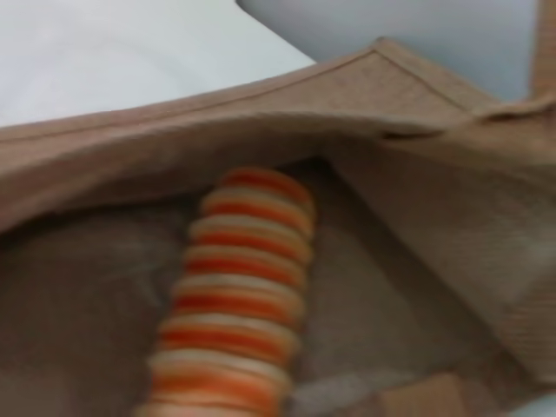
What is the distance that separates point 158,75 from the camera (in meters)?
0.36

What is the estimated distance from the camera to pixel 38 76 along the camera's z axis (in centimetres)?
35.4

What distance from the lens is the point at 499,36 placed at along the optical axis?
0.33m

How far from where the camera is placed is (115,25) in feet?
1.29

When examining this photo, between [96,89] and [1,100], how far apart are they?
58mm

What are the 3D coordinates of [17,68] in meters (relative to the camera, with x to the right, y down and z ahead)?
(-0.179, -0.095, 0.357)

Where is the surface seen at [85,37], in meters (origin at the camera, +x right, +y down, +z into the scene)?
(-0.143, -0.124, 0.383)

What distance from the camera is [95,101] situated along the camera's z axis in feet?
1.13

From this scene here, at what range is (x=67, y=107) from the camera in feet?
1.11

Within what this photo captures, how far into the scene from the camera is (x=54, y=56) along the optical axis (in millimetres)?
367

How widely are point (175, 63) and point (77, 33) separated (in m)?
0.08

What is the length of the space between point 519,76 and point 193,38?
0.23 m

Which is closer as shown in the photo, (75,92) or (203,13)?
(75,92)

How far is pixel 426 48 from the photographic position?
0.37 meters
